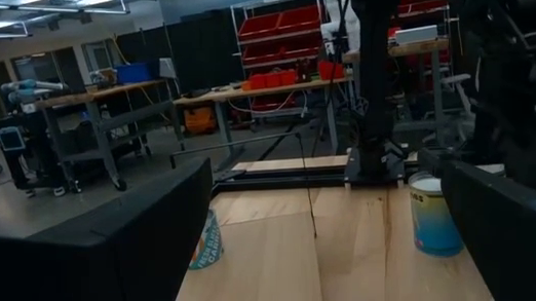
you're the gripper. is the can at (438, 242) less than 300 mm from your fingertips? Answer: No.
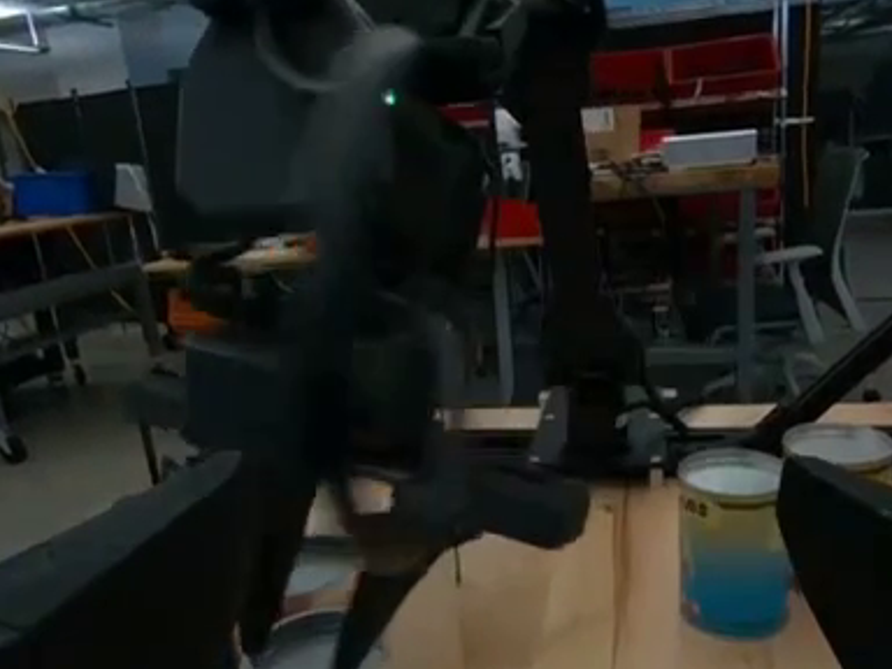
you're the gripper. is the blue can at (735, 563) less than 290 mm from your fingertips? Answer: No.
